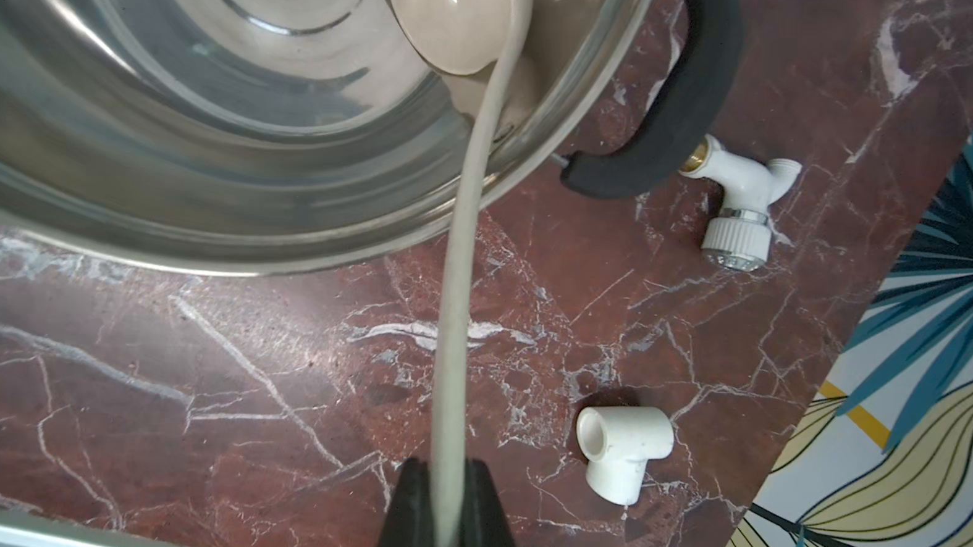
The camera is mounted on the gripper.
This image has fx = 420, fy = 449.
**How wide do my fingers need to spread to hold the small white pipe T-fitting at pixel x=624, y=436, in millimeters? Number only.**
60

